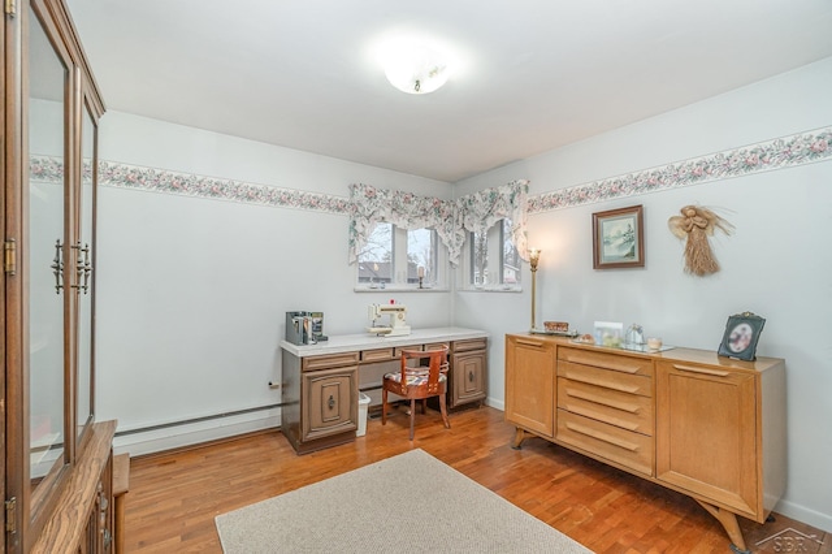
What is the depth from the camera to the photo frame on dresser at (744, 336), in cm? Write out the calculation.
Opposite edges: (748, 312), (735, 358)
Physical size across the line of sight: about 27.9 cm
Apparent size = sqrt((748 - 735)^2 + (358 - 312)^2) = 48 px
Focal length: about 370 px
Depth = focal length * physical size / apparent size = 370 * 27.9 / 48 = 215.1 cm
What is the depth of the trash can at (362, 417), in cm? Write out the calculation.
Opposite edges: (364, 393), (361, 436)
Physical size across the line of sight: about 37.4 cm
Apparent size = sqrt((364 - 361)^2 + (436 - 393)^2) = 43 px
Depth = focal length * physical size / apparent size = 370 * 37.4 / 43 = 321.8 cm
